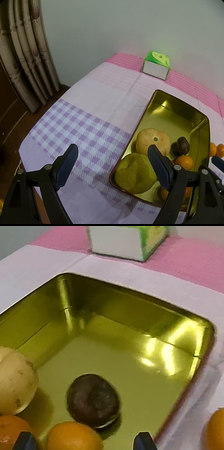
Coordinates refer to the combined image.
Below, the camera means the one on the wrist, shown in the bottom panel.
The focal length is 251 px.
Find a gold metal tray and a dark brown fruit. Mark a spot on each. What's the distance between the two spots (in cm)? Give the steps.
Gold metal tray: at (167, 330), depth ≈ 22.3 cm
Dark brown fruit: at (94, 401), depth ≈ 17.8 cm
Gap across the image ≈ 9.3 cm
Depth gap = 22.3 - 17.8 = 4.5 cm
Straight-line distance = √(gap across the image² + depth gap²) = √(9.3² + 4.5²) = 10.3 cm
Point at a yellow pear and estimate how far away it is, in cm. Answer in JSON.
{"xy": [0, 379], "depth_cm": 17.5}
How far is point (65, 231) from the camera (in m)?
0.473
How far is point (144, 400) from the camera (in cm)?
20.3
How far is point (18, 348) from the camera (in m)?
0.260
